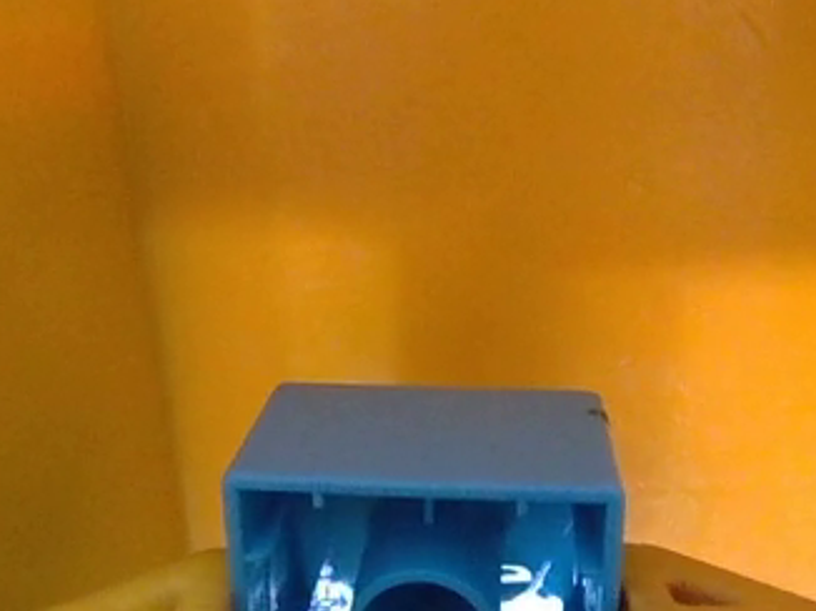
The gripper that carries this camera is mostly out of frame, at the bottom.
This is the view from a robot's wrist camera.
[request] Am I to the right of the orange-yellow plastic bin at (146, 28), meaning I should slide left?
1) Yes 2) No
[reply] 1
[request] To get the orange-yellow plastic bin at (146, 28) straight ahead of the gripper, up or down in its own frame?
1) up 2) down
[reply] 1
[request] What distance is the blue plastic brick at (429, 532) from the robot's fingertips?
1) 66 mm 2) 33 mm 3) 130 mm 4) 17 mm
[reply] 4
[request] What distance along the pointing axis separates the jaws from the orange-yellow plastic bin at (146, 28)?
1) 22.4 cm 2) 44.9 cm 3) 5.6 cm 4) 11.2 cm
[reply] 3
